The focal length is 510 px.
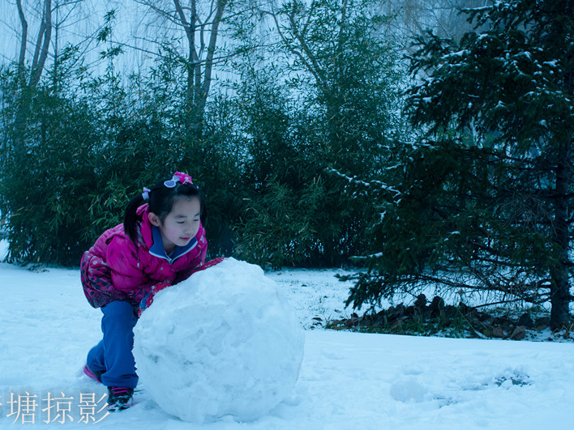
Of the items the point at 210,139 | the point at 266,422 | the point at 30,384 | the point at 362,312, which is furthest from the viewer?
the point at 210,139

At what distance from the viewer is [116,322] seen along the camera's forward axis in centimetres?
232

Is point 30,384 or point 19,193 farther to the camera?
point 19,193

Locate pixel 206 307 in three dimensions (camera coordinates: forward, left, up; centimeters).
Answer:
(199, 31, -36)

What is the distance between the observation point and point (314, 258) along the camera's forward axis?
713 cm

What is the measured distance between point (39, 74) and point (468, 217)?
6.43m

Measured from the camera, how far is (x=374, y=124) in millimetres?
6819

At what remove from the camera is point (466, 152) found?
3691 mm

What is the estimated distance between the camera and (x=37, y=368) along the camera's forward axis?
2736 millimetres

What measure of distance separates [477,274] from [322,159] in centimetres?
319

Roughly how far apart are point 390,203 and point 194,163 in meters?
3.37

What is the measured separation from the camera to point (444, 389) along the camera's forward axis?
2332 millimetres

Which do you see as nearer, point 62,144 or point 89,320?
point 89,320

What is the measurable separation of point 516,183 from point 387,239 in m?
1.21

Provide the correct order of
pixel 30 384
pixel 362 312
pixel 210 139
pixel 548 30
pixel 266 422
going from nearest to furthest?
pixel 266 422
pixel 30 384
pixel 548 30
pixel 362 312
pixel 210 139

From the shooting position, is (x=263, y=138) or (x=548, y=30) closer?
(x=548, y=30)

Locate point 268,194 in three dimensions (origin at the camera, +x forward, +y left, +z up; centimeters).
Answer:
(654, 23, 26)

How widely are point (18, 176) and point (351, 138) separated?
14.1 ft

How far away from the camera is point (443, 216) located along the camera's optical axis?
3794 millimetres

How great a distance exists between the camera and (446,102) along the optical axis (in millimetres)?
3794

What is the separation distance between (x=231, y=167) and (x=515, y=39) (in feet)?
13.0

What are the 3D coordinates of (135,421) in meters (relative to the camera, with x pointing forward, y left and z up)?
(2.06, 0.61, -0.83)

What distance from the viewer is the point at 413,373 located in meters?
2.57
